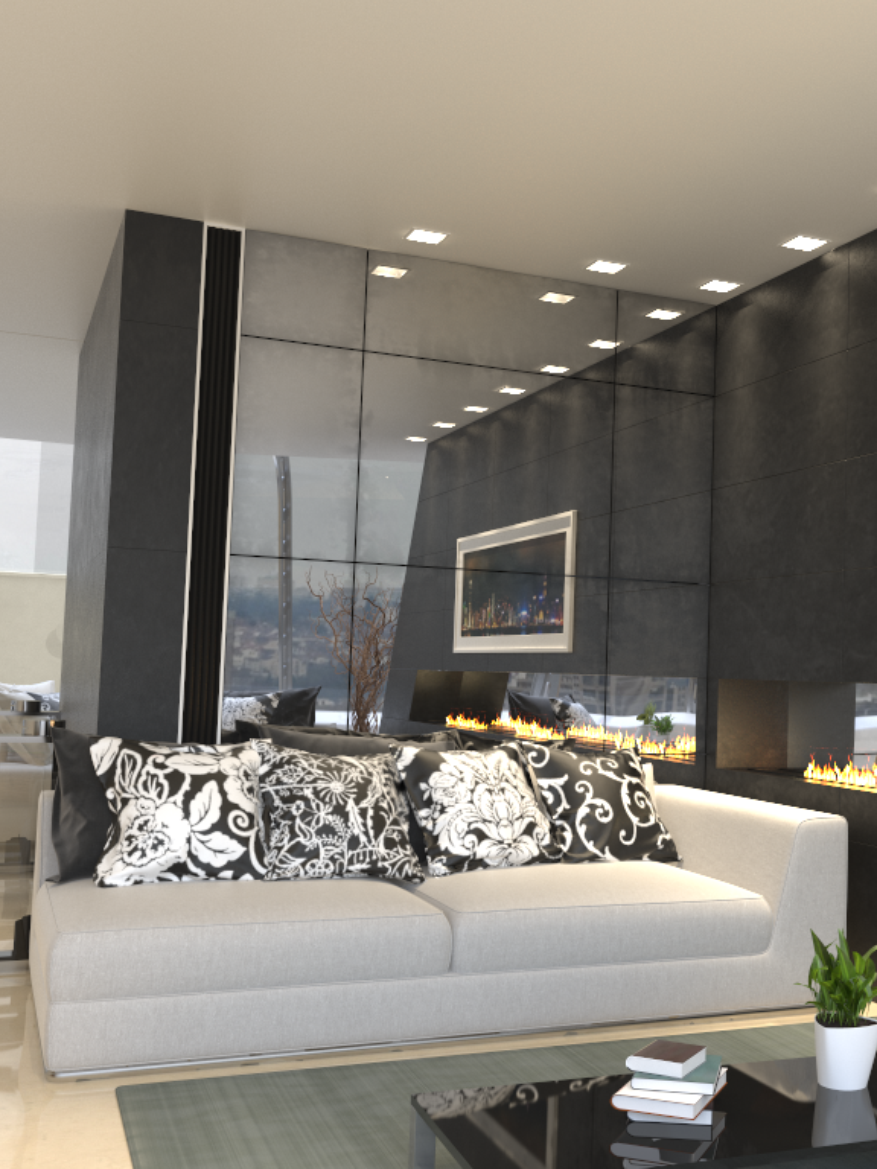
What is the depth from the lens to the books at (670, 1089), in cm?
303.4
